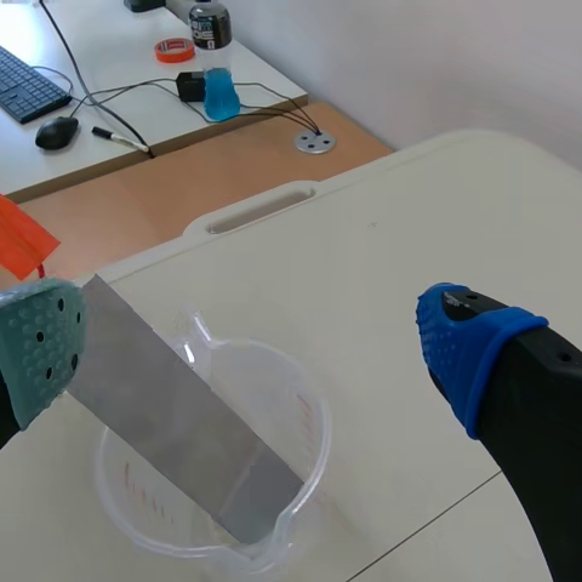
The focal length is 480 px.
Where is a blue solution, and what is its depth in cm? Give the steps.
Location: (222, 102)
Edges: (221, 68), (221, 120)
Span in pixels = 120 − 68 = 52 px
True span ≈ 9.1 cm
Distance = focal length × true span ÷ span in pixels = 480 × 9.1 ÷ 52 = 84.0 cm
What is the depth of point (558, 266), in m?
0.359
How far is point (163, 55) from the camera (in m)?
1.065
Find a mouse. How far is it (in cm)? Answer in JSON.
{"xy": [55, 133], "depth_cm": 84.7}
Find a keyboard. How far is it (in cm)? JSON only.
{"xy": [10, 81], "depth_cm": 99.2}
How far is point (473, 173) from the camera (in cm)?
43.4
